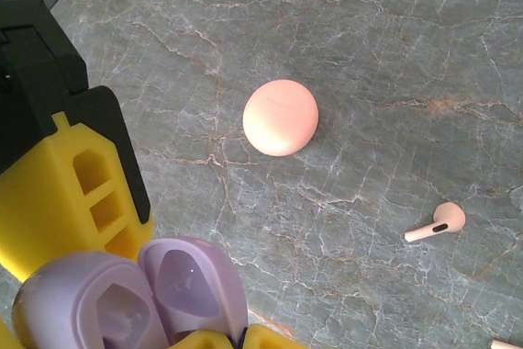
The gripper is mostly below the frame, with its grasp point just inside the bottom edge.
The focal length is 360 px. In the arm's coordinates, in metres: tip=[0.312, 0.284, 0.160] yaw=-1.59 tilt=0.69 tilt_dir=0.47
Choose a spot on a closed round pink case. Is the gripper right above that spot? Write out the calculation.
Closed round pink case: pixel (280, 118)
Going straight down, the gripper lands at: (324, 296)
Offset right in the image ≈ -0.020 m
Offset up in the image ≈ 0.112 m
Image right, in the arm's axes = (cos(yaw), sin(yaw)) = (cos(-1.59), sin(-1.59)) = (-0.019, -1.000)
Image up, in the arm's axes = (-sin(yaw), cos(yaw)) = (1.000, -0.019)
Move = offset right * image right + offset up * image up = -0.020 * (-0.019, -1.000) + 0.112 * (1.000, -0.019) = (0.112, 0.018) m
Goal = tip + move = (0.312, 0.284) + (0.112, 0.018) = (0.424, 0.302) m
Length of the move = sqrt(0.112^2 + 0.018^2) = 0.113 m
Lined up (within 0.02 m)? 0.113 >= 0.02, so no
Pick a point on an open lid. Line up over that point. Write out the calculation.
Open lid: pixel (184, 285)
Going straight down, the gripper lands at: (324, 296)
Offset right in the image ≈ -0.008 m
Offset up in the image ≈ 0.017 m
Image right, in the arm's axes = (cos(yaw), sin(yaw)) = (cos(-1.59), sin(-1.59)) = (-0.019, -1.000)
Image up, in the arm's axes = (-sin(yaw), cos(yaw)) = (1.000, -0.019)
Move = offset right * image right + offset up * image up = -0.008 * (-0.019, -1.000) + 0.017 * (1.000, -0.019) = (0.017, 0.008) m
Goal = tip + move = (0.312, 0.284) + (0.017, 0.008) = (0.329, 0.292) m
Length of the move = sqrt(0.017^2 + 0.008^2) = 0.019 m
Lined up to begin with (within 0.02 m)? 0.019 < 0.02, so yes
